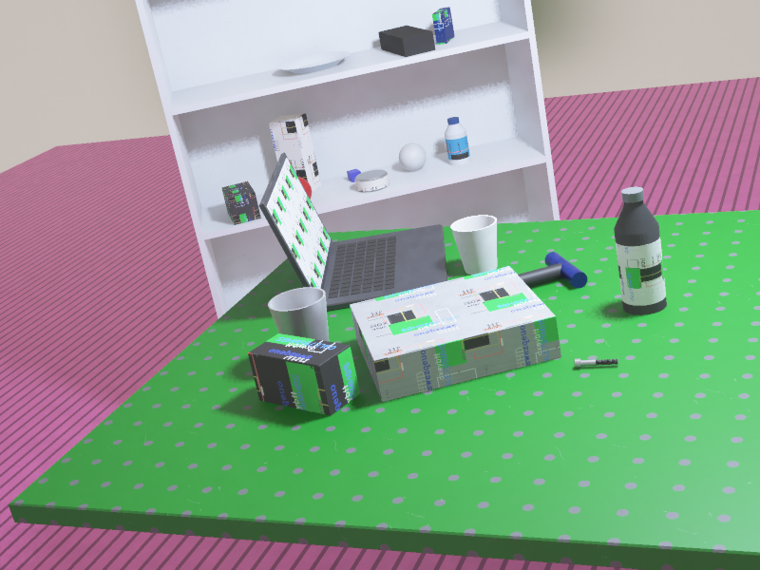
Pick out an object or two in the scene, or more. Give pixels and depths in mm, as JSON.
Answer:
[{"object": "laptop", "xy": [348, 258], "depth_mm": 1982}, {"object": "bottle", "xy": [639, 256], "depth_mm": 1530}]

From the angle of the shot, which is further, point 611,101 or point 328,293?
point 611,101

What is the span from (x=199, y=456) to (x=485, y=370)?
39.2 centimetres

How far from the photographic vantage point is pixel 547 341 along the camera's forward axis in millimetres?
1476

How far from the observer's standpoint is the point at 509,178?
9.991 ft

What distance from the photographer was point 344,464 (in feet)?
4.366

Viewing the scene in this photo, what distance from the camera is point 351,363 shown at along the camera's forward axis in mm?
1476

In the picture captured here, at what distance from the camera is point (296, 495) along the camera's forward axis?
128.4 centimetres

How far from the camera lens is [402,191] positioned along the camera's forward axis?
9.007 feet

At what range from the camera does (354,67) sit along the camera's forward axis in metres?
2.643

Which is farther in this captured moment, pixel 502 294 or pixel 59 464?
pixel 502 294

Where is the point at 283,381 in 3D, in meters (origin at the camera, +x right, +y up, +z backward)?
(-0.130, -0.130, -1.486)

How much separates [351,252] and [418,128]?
1.023 m

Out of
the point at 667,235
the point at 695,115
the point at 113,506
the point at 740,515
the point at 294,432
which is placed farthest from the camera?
the point at 695,115

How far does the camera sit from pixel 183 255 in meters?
4.742

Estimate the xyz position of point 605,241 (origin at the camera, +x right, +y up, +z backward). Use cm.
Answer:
(38.1, 7.3, -185.9)

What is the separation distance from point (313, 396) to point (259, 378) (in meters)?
0.097

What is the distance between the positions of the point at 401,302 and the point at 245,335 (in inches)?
11.76
